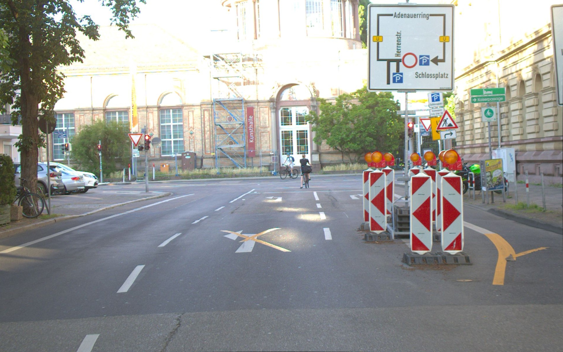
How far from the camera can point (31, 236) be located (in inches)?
896

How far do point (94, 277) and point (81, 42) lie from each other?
16.0 metres

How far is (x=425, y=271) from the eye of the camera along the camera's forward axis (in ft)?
43.1

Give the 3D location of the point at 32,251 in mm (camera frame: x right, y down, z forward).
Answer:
(-4530, 1438, 18381)

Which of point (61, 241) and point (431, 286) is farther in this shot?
point (61, 241)

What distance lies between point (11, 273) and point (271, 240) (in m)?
5.06

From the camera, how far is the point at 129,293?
37.7ft

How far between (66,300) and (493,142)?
41.2m

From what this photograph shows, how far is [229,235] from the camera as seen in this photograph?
64.3 feet

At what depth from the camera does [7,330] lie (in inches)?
367

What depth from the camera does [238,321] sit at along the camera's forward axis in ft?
30.3

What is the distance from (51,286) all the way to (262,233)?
7.47m

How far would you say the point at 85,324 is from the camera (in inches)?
371

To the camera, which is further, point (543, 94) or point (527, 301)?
point (543, 94)

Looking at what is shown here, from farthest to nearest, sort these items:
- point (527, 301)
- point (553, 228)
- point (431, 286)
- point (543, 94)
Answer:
point (543, 94), point (553, 228), point (431, 286), point (527, 301)

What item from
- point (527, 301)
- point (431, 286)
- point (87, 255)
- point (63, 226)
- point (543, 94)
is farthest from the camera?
point (543, 94)

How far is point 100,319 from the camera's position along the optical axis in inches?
380

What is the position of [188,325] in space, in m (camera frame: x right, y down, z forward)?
(-0.82, 1.37, 9.05)

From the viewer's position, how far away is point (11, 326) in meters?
9.59

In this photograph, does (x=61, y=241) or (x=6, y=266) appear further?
(x=61, y=241)

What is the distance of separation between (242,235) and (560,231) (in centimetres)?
611

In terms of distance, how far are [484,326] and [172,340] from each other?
2.73 metres

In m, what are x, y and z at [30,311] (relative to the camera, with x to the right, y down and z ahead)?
(-2.59, 1.43, 10.44)
